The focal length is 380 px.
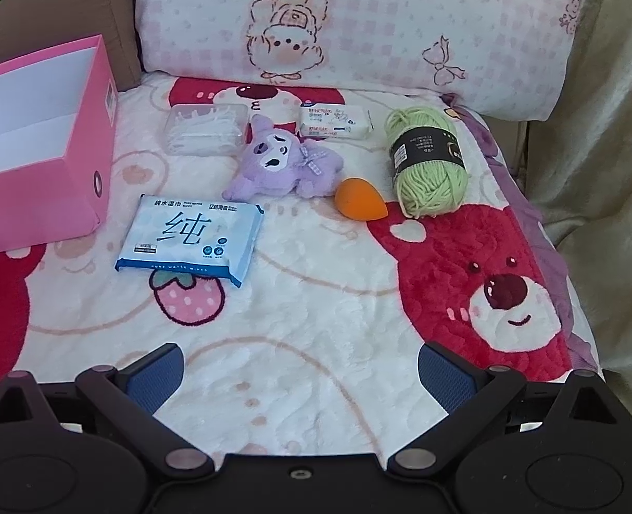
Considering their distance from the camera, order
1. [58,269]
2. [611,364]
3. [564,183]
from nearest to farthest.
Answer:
[58,269]
[611,364]
[564,183]

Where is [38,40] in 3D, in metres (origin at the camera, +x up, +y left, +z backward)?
(0.268, 0.336, -0.330)

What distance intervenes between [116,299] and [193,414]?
126 millimetres

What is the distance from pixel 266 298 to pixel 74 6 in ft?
1.36

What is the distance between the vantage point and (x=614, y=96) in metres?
0.49

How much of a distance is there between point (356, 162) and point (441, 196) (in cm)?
11.3

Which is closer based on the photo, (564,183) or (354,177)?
(354,177)

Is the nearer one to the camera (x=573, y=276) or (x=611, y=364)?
(x=611, y=364)

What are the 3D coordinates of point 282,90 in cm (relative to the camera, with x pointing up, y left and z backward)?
(21.8, 4.3, -47.7)

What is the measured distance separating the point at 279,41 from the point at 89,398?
0.47m

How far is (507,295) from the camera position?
351 mm

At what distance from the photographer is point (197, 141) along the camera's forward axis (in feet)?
1.28

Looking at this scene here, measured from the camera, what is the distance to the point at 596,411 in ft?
0.23

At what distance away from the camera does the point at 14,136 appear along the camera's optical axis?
38.7 centimetres

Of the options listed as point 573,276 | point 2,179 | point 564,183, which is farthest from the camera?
point 564,183

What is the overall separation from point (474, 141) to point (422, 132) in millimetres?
146

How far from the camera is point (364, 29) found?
43.1 centimetres

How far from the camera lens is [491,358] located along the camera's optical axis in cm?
31.6

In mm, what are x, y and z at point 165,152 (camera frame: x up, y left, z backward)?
(117, 167, -401)

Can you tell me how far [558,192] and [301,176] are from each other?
0.61m

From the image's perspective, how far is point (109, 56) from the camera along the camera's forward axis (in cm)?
39.9

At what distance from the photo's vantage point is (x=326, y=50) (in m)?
0.45

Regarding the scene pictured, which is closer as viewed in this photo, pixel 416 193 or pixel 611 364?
pixel 416 193
